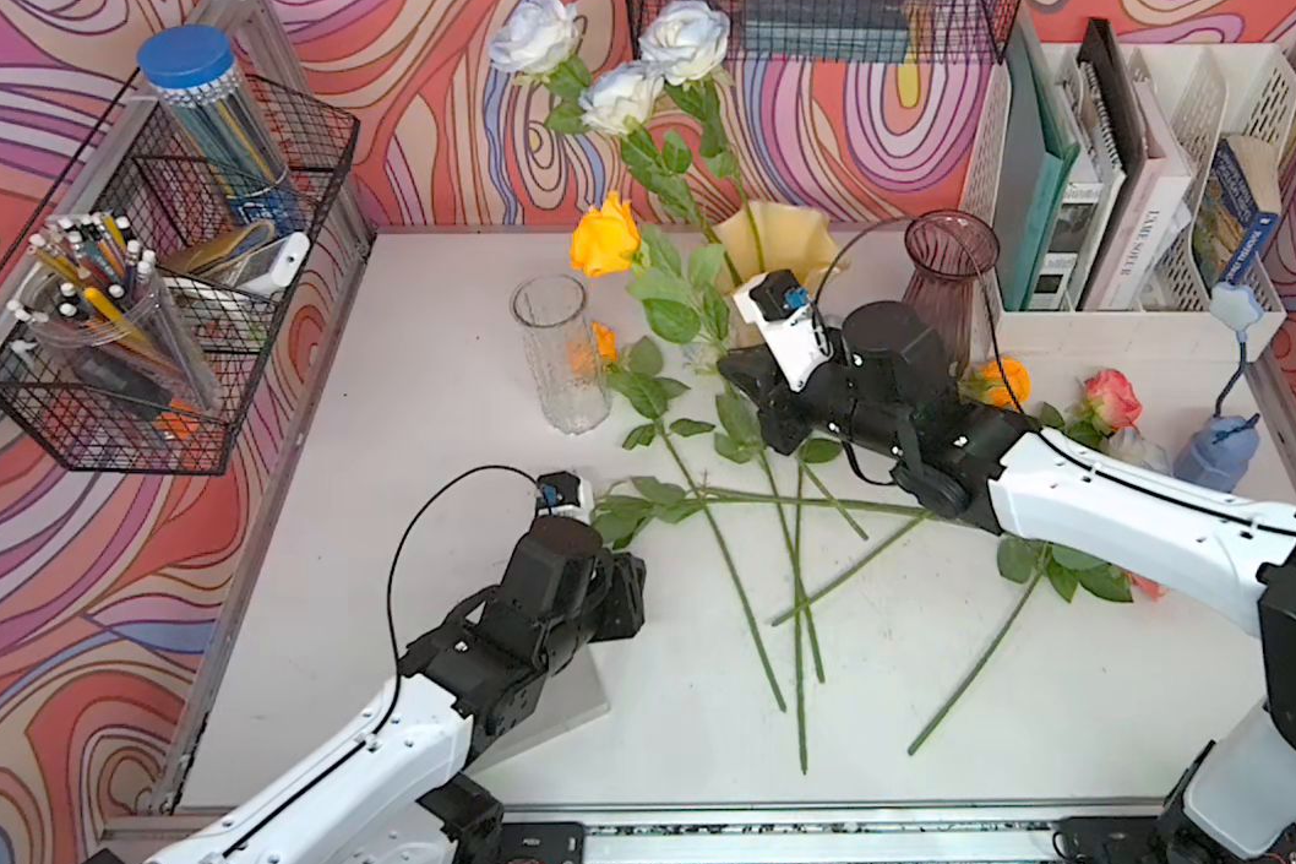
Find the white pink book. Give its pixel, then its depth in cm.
(1159, 184), 89.3 cm
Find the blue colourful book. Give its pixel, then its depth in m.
(1239, 215), 1.018 m
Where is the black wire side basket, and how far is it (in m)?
(128, 326), 0.625 m
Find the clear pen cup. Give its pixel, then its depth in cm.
(90, 292), 57.6 cm
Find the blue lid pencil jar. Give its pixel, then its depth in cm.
(195, 68), 70.1 cm
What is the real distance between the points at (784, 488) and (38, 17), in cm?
78.2
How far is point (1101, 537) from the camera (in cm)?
54.9
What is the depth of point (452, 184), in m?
1.21
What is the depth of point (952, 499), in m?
0.61
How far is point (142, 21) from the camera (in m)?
0.83
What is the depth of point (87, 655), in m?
0.76
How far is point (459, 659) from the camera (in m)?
0.61
